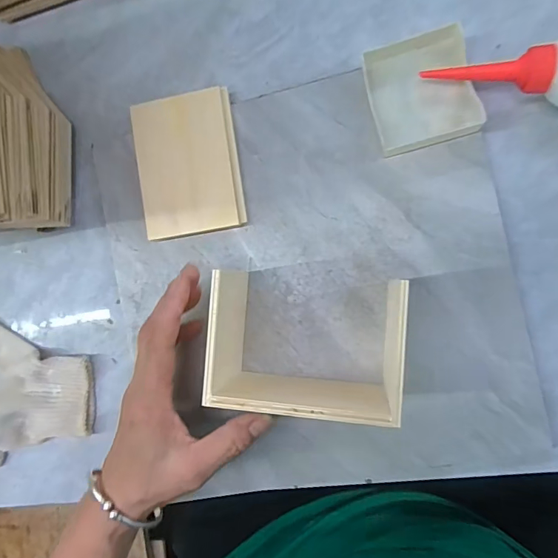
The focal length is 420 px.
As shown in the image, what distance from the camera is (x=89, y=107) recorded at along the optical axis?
0.355 metres

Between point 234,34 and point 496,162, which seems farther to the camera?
point 234,34

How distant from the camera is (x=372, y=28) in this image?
321 mm

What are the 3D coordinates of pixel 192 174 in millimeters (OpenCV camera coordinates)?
(-67, -81, 321)

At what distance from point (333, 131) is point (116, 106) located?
0.183 metres

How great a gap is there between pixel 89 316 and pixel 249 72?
246mm

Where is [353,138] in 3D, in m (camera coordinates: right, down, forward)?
(0.057, -0.107, 0.317)

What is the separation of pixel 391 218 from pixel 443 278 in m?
0.058

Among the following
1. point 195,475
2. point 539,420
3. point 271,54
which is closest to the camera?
point 195,475

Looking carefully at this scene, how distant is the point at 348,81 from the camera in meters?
0.316

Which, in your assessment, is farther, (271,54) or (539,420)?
(271,54)

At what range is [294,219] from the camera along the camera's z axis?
32.2cm

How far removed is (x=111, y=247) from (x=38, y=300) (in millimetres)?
90

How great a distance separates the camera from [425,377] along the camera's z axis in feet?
0.994

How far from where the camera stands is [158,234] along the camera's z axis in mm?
325

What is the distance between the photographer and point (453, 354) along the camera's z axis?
11.86 inches

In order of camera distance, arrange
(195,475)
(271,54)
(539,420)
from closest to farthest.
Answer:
1. (195,475)
2. (539,420)
3. (271,54)

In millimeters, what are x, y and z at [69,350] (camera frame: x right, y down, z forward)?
(-182, 62, 363)

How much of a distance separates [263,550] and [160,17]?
0.455 metres

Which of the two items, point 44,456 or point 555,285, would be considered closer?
point 555,285

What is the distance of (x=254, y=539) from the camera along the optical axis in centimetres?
36.3

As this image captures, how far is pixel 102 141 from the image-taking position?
34.8 cm

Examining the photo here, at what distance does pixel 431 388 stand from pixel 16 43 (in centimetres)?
45.8
